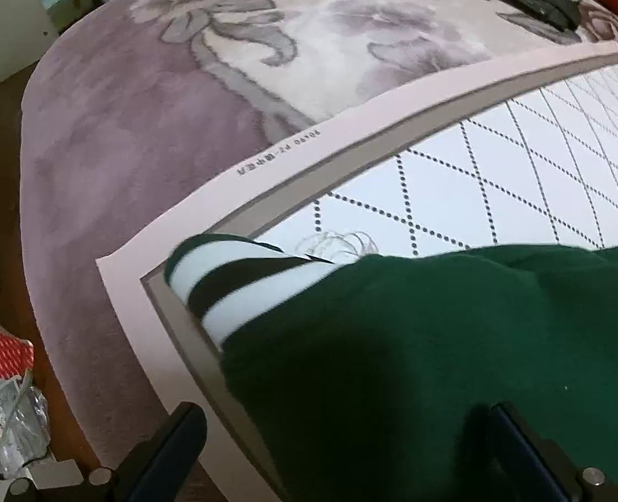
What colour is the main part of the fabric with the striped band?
dark green
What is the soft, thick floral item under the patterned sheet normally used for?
covering a floor or bed
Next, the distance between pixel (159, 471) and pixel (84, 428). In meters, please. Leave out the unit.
0.163
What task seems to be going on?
handling or folding a piece of clothing
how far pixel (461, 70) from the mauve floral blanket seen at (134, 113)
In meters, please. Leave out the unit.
0.303
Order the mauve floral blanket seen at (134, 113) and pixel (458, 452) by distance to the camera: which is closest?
pixel (458, 452)
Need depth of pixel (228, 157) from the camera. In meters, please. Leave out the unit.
0.235
